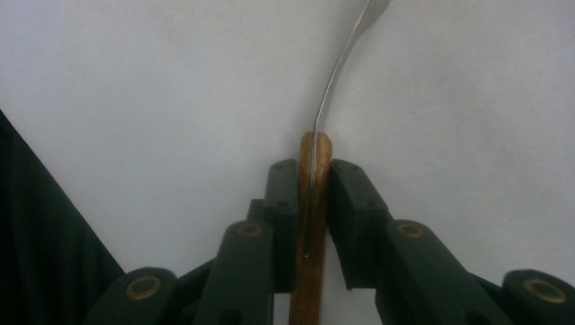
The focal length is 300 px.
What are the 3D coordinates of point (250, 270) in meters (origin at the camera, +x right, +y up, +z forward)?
(-0.007, -0.020, 0.056)

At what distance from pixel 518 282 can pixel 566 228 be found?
0.088 meters

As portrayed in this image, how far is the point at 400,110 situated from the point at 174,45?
90mm

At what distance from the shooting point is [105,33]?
11.2cm

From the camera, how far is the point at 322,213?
0.291 feet

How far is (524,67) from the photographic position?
115mm

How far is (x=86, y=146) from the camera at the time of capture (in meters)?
0.110

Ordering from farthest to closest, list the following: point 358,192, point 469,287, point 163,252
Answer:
point 163,252
point 358,192
point 469,287

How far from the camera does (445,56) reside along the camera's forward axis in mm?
114

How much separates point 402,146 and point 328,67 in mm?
42

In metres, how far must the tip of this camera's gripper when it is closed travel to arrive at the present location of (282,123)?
0.024

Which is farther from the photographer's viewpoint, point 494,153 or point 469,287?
point 494,153

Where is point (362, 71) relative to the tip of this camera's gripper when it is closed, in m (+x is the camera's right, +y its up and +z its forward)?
(0.020, 0.042, 0.001)

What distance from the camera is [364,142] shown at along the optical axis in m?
0.113

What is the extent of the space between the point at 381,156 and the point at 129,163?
0.314 feet

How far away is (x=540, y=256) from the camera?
11.3 centimetres

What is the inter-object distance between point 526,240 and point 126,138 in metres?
0.158

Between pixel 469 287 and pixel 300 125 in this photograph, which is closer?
pixel 469 287

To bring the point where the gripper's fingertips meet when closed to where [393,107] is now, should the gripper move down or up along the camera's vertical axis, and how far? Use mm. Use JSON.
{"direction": "up", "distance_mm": 28}

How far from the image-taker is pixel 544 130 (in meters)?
0.114

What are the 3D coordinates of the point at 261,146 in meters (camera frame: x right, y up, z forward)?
(-0.010, 0.006, 0.112)

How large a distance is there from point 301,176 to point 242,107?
4.0cm

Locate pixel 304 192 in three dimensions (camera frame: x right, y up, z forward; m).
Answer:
(0.005, -0.009, 0.089)

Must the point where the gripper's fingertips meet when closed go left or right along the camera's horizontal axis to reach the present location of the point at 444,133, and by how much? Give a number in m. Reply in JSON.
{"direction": "right", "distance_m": 0.052}

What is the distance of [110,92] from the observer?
0.365 feet

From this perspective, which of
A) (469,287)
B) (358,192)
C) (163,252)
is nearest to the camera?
(469,287)
